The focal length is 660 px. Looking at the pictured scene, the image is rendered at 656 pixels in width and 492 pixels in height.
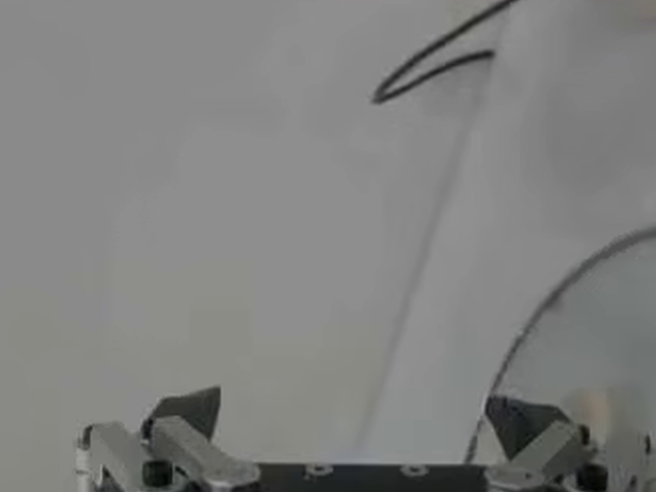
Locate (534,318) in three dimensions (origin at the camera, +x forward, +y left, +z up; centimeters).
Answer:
(42.2, -13.2, -4.6)

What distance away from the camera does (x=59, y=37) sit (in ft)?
1.99

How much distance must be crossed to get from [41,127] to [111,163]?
71 millimetres

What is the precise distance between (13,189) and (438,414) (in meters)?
0.43

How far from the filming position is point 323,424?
0.68 m

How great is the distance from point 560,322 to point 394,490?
0.27 metres

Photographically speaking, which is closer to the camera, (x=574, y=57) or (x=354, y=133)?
(x=574, y=57)

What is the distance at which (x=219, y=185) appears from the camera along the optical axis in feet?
2.12

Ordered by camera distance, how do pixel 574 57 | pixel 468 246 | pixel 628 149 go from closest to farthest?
pixel 628 149, pixel 574 57, pixel 468 246

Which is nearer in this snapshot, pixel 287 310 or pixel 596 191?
pixel 596 191

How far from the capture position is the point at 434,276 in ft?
2.07

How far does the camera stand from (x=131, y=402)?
0.65 m

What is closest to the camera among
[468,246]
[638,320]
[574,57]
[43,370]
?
[638,320]

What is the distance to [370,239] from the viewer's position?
674 millimetres

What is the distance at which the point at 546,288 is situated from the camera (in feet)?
1.42

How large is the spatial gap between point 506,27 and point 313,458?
474 mm

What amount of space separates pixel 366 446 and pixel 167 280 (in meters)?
0.26

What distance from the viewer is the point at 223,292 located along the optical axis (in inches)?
25.73

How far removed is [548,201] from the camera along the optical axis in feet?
1.52

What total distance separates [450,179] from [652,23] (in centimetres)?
28.8

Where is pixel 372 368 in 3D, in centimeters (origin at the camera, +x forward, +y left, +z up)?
(68.1, -4.5, -12.6)

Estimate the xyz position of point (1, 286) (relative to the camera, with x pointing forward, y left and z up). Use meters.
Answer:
(0.619, 0.310, -0.038)

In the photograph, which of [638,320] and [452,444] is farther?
[452,444]
